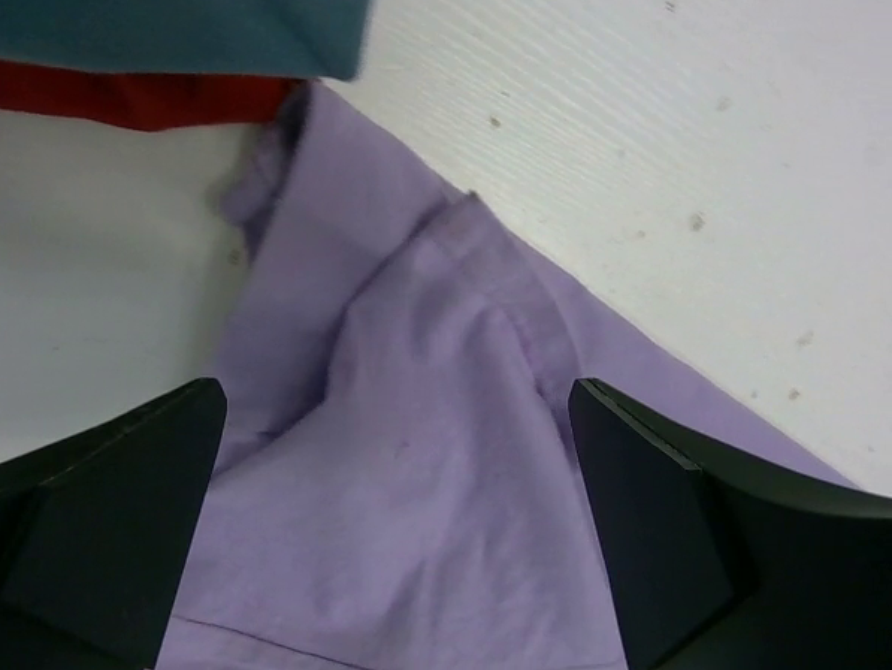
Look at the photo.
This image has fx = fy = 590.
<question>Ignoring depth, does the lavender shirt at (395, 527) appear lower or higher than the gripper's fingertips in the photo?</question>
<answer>lower</answer>
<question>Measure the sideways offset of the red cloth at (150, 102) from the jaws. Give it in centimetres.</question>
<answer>left 6.8</answer>
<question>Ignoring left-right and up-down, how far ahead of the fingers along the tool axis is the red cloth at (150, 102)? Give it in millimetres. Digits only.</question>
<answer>67</answer>
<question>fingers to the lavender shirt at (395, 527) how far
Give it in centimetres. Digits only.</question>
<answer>9.8</answer>
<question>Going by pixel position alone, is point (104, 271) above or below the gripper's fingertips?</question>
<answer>above</answer>
